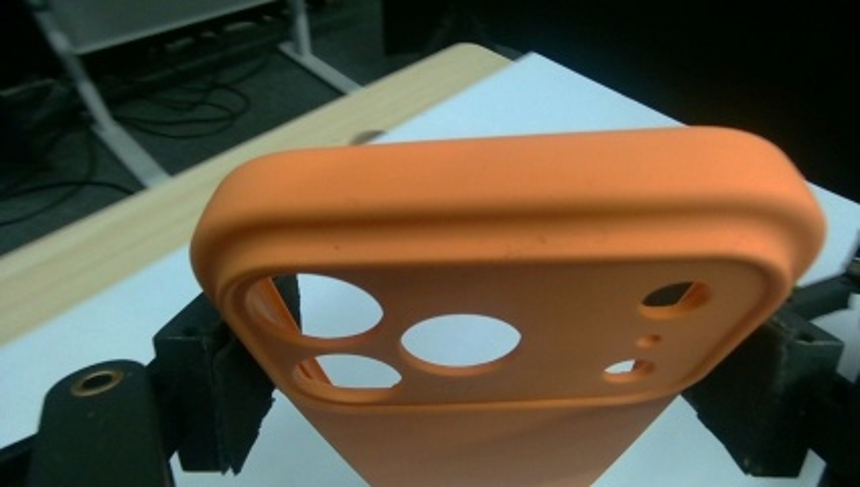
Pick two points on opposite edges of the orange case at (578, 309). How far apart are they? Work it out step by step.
Real span ≈ 7.0 cm
Opposite edges: (231, 327), (784, 299)
Span in the image = √((784 - 231)² + (327 - 299)²) = 554 px
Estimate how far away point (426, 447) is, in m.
0.093
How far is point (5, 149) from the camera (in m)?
1.106
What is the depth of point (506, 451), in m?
0.095
